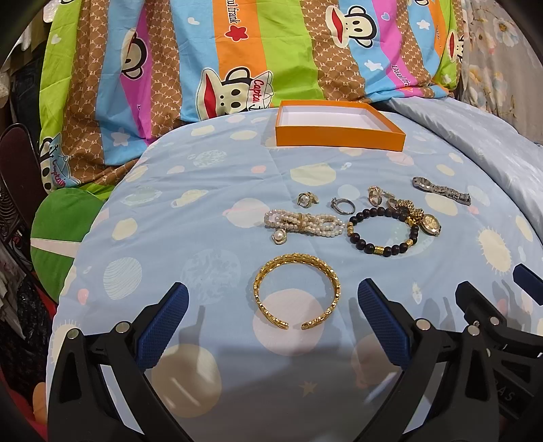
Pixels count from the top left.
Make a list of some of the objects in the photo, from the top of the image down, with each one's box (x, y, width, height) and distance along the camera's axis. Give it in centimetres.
orange box: [275, 100, 131, 51], 37.1 cm
silver ring: [368, 189, 14, 18], 20.1 cm
pearl bracelet: [264, 209, 81, 35], 18.0 cm

